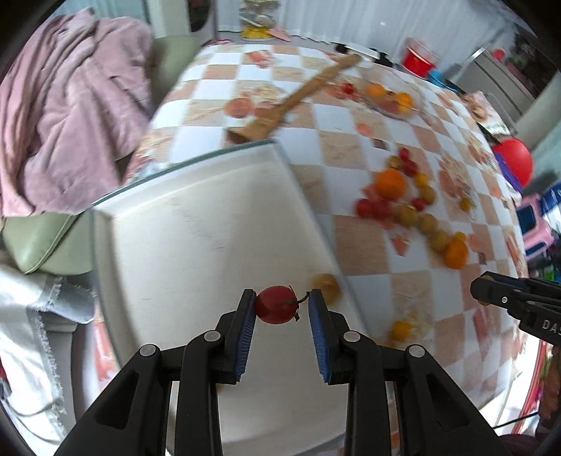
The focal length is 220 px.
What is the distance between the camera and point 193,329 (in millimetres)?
169

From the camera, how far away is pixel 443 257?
0.226 m

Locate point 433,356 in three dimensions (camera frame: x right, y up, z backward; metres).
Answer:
(0.183, -0.141, -0.185)

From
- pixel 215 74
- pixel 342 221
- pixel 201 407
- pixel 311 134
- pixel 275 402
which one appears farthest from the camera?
pixel 215 74

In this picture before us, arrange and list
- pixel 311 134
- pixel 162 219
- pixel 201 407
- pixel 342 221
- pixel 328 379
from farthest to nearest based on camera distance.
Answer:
pixel 311 134 > pixel 342 221 > pixel 162 219 > pixel 328 379 > pixel 201 407

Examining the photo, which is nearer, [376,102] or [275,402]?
[275,402]

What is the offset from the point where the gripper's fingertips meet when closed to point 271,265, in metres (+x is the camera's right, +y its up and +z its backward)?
(-0.010, 0.011, -0.067)

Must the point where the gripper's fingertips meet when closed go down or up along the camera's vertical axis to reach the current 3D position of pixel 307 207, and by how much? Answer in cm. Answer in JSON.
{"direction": "up", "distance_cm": 6.4}

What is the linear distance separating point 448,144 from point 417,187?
0.194m

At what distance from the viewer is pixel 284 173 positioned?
214 millimetres

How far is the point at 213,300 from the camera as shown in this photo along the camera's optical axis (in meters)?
0.180

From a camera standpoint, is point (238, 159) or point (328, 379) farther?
point (238, 159)

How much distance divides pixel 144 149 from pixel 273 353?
0.284m

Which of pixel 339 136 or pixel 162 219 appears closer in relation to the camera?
pixel 162 219

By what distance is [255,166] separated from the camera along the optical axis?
0.753 feet

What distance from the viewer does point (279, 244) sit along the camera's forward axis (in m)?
0.205

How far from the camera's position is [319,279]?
185 mm

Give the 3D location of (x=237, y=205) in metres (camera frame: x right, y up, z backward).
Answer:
(-0.045, 0.035, -0.213)

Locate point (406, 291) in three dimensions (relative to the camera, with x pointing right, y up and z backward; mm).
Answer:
(138, -58, -209)

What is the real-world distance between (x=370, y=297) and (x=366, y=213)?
3.49 inches

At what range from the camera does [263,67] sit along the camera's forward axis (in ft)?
1.042

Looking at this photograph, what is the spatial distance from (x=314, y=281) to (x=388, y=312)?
0.091 metres

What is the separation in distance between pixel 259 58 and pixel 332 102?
0.202 m

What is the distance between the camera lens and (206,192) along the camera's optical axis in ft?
0.699

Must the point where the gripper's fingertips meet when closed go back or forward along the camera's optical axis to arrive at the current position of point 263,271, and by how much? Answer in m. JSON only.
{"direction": "forward", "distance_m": 0.064}

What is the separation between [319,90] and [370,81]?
97 millimetres

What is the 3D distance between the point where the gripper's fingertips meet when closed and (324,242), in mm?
75
